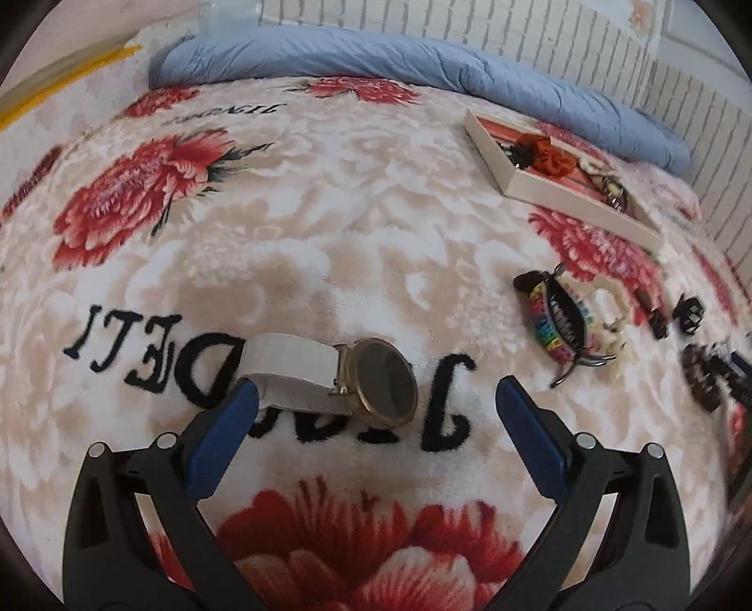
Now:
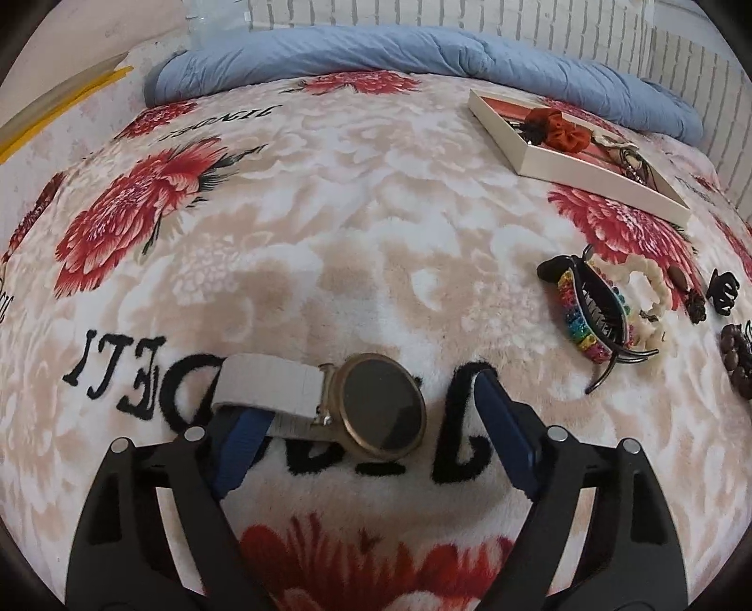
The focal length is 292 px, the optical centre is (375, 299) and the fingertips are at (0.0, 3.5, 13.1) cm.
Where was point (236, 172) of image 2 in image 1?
[245, 167]
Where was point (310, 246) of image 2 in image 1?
[317, 245]
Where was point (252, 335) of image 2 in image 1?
[263, 319]
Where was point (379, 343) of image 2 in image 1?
[378, 332]
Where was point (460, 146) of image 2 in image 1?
[453, 164]
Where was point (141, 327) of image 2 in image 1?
[151, 305]
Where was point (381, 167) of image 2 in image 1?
[382, 178]
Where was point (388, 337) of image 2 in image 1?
[385, 328]
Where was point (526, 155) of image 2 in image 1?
[513, 178]
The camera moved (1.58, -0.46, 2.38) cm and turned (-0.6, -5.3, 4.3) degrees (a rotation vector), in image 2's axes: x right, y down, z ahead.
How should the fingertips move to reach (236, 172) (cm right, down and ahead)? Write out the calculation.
Match in image 1: (245, 167)
Lens distortion: noticeable, but triangulation still works here
Corrected for the turn = (245, 167) rotated by (0.6, 5.3, -4.3) degrees = (266, 177)
Disparity in x = 266 − 236 = 30 px
Pixels from centre = 266 − 375 = -109 px
Depth = (focal length × move right − pixels from centre × move ahead) / disparity = (292 × 1.58 − (-109) × 2.38) / 30 = (461.36 − (-259.42)) / 30 = 720.78 / 30 = 24.0 cm
Right of the camera ≈ -13.5 cm
Down from the camera ≈ -12.3 cm
From the fingertips = (right, down, depth) − fingertips = (-13.5, -12.3, 24.0) − (0.0, 3.5, 13.1) = (-13.5, -15.8, 10.9) cm
Between the fingers? no
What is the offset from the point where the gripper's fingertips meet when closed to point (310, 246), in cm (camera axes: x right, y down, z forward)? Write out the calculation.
Match in image 1: (317, 245)
Lens distortion: small
Corrected for the turn = (317, 245) rotated by (0.6, 5.3, -4.3) degrees = (341, 246)
Disparity in x = 341 − 310 = 31 px
Pixels from centre = 341 − 375 = -34 px
Depth = (focal length × move right − pixels from centre × move ahead) / disparity = (292 × 1.58 − (-34) × 2.38) / 31 = (461.36 − (-80.92)) / 31 = 542.28 / 31 = 17.5 cm
Right of the camera ≈ -4.0 cm
Down from the camera ≈ -3.3 cm
From the fingertips = (right, down, depth) − fingertips = (-4.0, -3.3, 17.5) − (0.0, 3.5, 13.1) = (-4.0, -6.8, 4.4) cm
Between the fingers? no
